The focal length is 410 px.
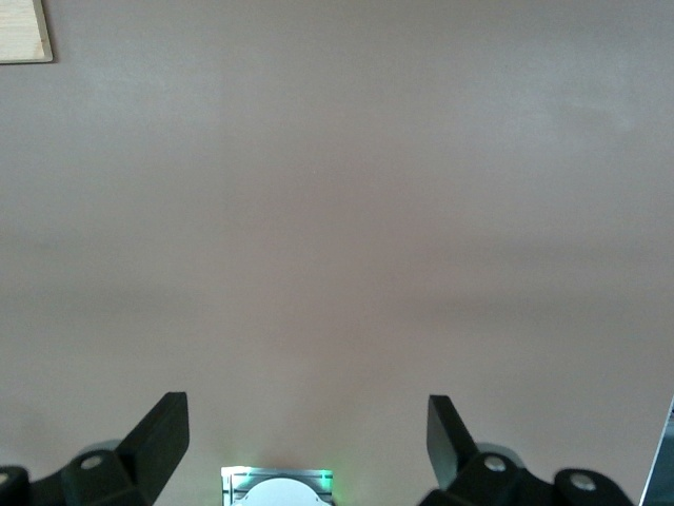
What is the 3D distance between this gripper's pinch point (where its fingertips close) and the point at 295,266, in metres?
0.462

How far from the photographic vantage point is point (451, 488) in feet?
0.308

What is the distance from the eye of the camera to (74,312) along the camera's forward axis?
0.637 metres

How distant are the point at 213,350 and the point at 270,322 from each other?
0.107 meters

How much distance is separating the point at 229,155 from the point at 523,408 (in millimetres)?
633

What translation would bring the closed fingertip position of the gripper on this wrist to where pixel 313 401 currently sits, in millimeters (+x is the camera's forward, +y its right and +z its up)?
(522, -34, -187)

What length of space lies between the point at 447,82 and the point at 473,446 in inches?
21.04

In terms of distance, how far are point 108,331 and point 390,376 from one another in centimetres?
46.0

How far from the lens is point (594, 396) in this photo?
69.0 cm

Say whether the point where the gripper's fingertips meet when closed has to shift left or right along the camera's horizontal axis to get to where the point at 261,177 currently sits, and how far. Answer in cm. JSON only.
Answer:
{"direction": "left", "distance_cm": 10.1}

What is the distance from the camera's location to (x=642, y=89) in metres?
0.557

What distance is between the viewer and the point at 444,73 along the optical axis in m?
0.549

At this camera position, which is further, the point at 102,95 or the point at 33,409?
the point at 33,409

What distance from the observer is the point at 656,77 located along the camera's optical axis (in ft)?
1.816

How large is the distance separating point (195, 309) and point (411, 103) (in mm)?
445

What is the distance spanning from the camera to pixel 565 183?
1.939 ft

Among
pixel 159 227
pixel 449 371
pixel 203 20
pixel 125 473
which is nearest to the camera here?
pixel 125 473

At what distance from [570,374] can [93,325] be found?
78.5cm

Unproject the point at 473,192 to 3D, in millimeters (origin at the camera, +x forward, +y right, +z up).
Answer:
(593, 195, 91)

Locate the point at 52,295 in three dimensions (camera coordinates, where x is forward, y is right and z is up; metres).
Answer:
(0.629, -0.448, -0.064)

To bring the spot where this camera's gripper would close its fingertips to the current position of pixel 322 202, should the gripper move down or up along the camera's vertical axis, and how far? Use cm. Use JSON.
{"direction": "up", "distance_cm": 13.5}

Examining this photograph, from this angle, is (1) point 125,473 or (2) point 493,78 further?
(2) point 493,78

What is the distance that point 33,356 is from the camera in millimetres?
657

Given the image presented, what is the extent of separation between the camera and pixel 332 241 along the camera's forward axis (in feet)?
2.005

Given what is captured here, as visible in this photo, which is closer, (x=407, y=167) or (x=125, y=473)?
(x=125, y=473)

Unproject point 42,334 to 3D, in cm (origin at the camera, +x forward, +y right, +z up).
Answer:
(64.7, -47.6, -12.8)

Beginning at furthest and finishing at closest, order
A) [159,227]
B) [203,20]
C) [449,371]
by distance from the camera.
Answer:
[449,371], [159,227], [203,20]
